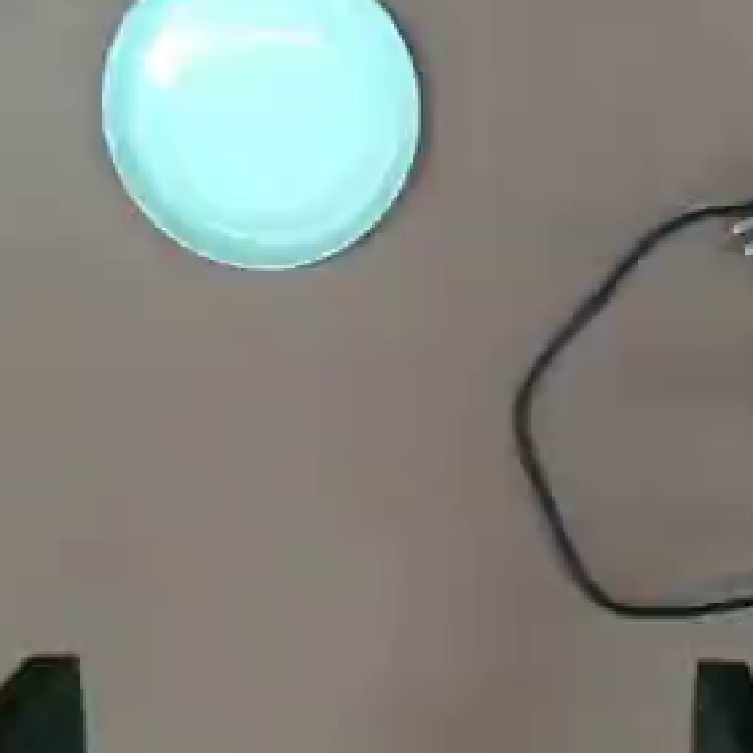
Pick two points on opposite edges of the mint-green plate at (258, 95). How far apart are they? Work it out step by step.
Real size ≈ 17.9 cm
Edge pixels: (103, 107), (419, 107)
Apparent size = 419 − 103 = 316 px
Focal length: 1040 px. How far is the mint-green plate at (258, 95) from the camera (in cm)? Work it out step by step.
Depth = focal length × real size ÷ apparent size = 1040 × 17.9 ÷ 316 = 58.9 cm
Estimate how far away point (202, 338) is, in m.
0.63
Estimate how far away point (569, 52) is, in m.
0.59
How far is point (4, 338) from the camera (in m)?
0.63
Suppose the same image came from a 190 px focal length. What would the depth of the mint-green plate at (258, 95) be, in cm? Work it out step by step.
Depth = focal length × real size ÷ apparent size = 190 × 17.9 ÷ 316 = 10.8 cm
